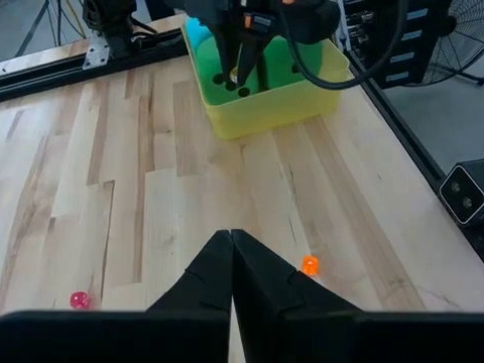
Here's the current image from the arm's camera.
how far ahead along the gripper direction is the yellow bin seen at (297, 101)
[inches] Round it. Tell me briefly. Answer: Roughly 13 inches ahead of the tips.
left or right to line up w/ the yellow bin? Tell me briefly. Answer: The yellow bin? right.
